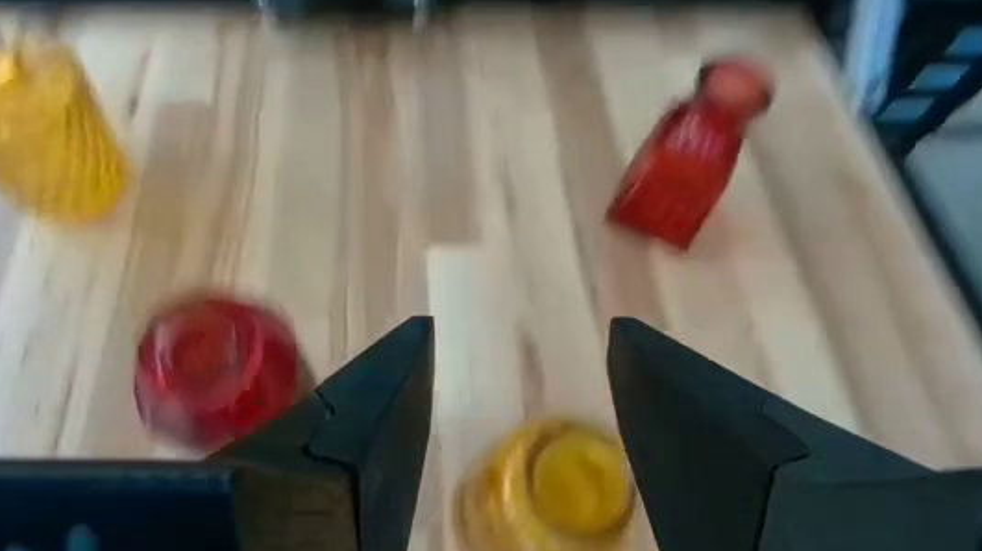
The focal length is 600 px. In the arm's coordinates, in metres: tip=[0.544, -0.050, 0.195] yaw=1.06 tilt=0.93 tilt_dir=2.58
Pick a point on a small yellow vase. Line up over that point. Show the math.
Small yellow vase: at (550, 479)
Spot straight below the gripper: (473, 513)
Error right in the picture ≈ 0.019 m
Error up in the picture ≈ -0.004 m
Picture right, in the arm's axes = (cos(yaw), sin(yaw)) = (cos(1.06), sin(1.06)) = (0.489, 0.872)
Picture up, in the arm's axes = (-sin(yaw), cos(yaw)) = (-0.872, 0.489)
Move = error right × picture right + error up × picture up = 0.019 × (0.489, 0.872) + (-0.004) × (-0.872, 0.489) = (0.013, 0.015) m
Target = tip + move = (0.544, -0.050) + (0.013, 0.015) = (0.557, -0.035) m
Distance to move = √(0.013² + 0.015²) = 0.01985 m
Lined up before the move (within 0.02 m)? 0.01985 < 0.02, so yes
